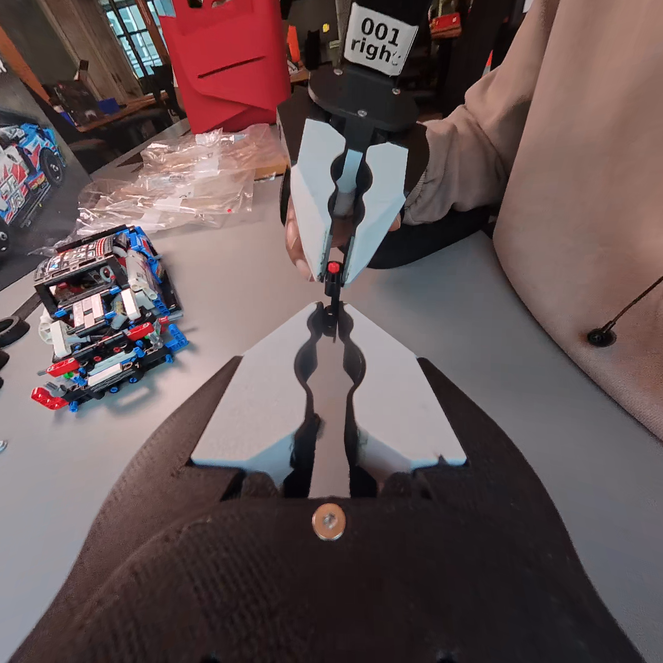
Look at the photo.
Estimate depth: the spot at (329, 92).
6.7 in
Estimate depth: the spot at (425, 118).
110.3 in
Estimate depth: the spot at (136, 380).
9.8 in
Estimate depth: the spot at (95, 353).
9.5 in
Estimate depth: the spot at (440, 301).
10.1 in
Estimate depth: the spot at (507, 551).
1.8 in
